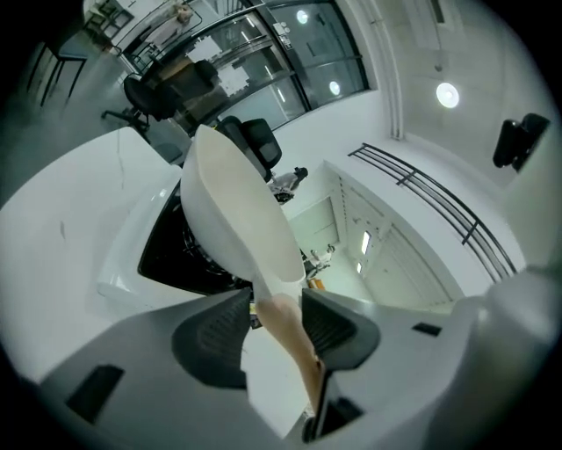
Query: Next, the distance between the spot at (x=172, y=204) and the spot at (x=257, y=157). [m]
Result: 0.81 m
Query: Straight-line distance, the spot at (x=229, y=113) to the spot at (x=330, y=155)? [m]
Result: 2.41 m
Query: Is the spot at (x=342, y=146) nearer the camera than the spot at (x=257, y=157), or is it the reverse?
Result: the spot at (x=257, y=157)
Query: Estimate how far from the lens the spot at (x=253, y=194) is. [m]
Result: 0.33 m
Query: Tell me which of the spot at (x=318, y=154) and the spot at (x=229, y=113) sits nearer to the lens.
Result: the spot at (x=229, y=113)
